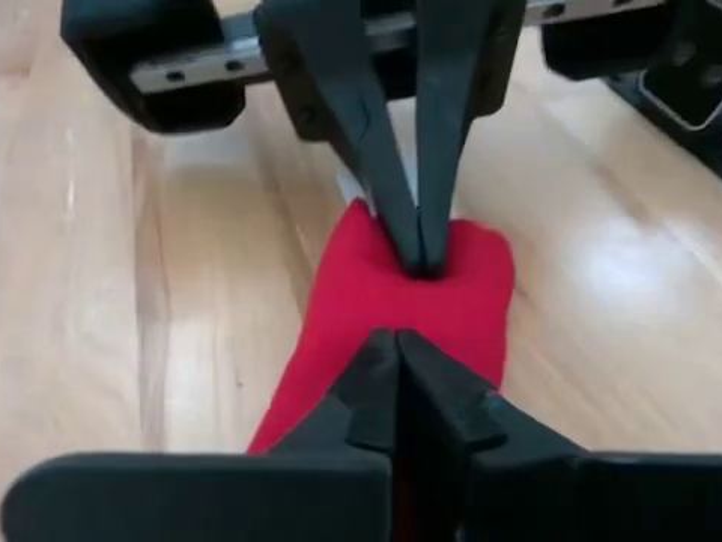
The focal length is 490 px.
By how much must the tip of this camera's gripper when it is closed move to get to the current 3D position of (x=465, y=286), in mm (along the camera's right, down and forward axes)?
(21, -16, 25)

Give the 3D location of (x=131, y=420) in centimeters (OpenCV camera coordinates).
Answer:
(-6.3, 4.1, 13.1)

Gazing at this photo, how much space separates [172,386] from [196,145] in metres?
0.117

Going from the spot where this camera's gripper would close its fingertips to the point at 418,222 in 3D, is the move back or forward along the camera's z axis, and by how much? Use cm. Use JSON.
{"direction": "forward", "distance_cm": 2.3}

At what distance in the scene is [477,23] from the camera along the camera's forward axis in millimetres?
139

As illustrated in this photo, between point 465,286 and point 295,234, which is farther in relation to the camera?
point 295,234

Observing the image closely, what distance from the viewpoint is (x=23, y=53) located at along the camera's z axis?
256mm

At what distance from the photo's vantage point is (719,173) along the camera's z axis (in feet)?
0.705

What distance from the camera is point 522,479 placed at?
0.146 ft

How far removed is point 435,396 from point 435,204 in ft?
0.228

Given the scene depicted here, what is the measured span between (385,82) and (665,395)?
12.8cm

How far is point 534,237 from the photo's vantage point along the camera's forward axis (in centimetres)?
18.9

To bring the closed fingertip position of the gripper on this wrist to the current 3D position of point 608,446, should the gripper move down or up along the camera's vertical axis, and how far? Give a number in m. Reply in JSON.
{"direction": "down", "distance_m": 0.029}

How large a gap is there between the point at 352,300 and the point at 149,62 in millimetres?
102

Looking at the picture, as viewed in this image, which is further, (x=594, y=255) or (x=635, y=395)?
(x=594, y=255)

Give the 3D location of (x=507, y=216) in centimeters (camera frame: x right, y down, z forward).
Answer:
(5.8, -2.2, 19.6)

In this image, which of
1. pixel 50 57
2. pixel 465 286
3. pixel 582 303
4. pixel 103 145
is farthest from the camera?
pixel 50 57

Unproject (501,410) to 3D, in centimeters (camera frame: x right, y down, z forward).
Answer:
(2.0, 2.0, 6.9)

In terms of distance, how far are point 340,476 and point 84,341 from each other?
0.456 ft

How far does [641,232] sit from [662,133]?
0.080 meters

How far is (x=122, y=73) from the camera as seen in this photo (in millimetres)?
154

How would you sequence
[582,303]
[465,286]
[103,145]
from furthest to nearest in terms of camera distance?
[103,145] > [582,303] > [465,286]

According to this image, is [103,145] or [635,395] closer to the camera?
[635,395]

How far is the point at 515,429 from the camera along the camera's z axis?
0.063 meters

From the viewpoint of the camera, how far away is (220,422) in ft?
0.429

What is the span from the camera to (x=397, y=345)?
0.096 m

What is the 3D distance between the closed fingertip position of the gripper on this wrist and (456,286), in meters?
0.034
